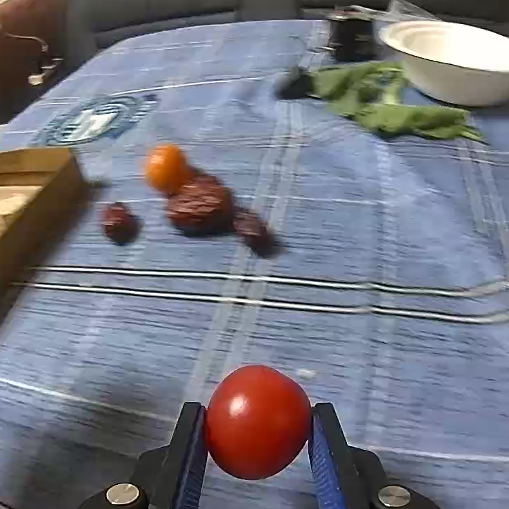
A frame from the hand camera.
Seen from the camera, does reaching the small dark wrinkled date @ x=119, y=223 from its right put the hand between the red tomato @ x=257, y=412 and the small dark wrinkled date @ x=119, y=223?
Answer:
Yes
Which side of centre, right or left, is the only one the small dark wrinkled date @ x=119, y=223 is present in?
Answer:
Left
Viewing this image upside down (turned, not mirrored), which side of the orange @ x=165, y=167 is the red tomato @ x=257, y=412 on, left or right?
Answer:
Left
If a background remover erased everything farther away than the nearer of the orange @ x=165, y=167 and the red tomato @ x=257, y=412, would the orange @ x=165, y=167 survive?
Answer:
No
